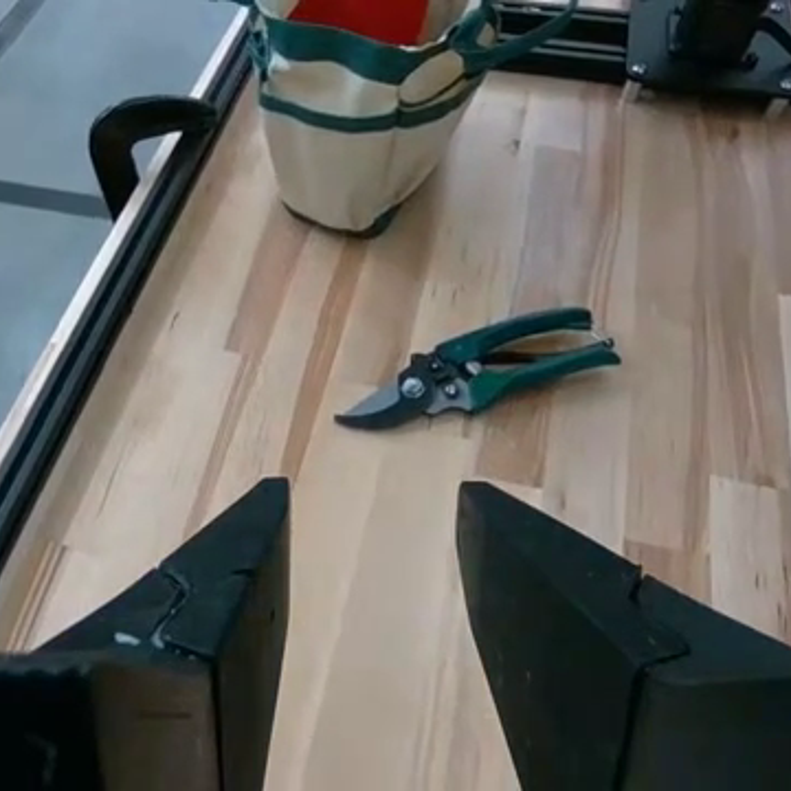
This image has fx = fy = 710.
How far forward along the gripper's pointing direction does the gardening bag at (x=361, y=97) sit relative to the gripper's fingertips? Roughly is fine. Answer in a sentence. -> In the gripper's forward direction, the gap from the tips to the gardening bag at (x=361, y=97) measures 0.34 m.
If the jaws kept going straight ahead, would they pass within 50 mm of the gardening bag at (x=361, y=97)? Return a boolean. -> False
